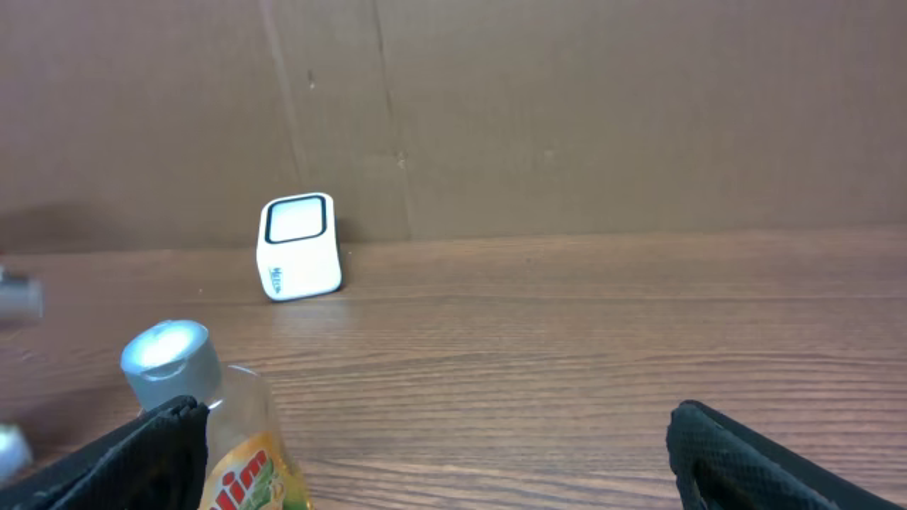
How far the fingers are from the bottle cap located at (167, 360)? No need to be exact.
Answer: 141 mm
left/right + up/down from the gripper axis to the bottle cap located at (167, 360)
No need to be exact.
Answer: 112 mm left, then 43 mm down
